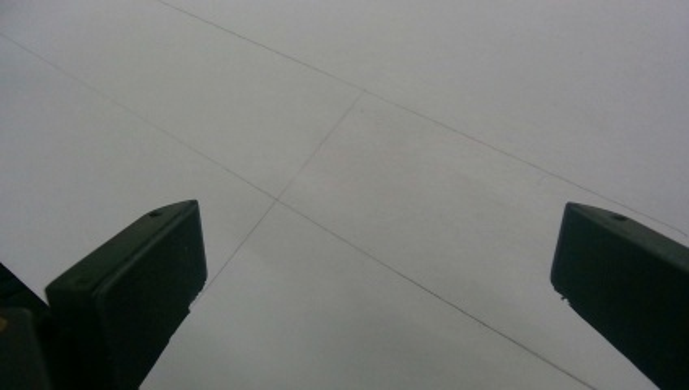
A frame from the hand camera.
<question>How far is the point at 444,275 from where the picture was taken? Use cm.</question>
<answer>17.5</answer>
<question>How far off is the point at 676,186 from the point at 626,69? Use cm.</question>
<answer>8.5</answer>
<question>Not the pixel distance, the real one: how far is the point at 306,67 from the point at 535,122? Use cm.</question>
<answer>15.1</answer>
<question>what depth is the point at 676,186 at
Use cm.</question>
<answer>18.7</answer>
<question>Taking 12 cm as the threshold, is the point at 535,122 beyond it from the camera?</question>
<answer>yes</answer>
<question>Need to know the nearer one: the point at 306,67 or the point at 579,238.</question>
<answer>point at 579,238</answer>
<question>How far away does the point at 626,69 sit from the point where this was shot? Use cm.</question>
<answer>22.5</answer>
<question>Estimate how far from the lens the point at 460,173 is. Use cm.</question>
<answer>20.0</answer>
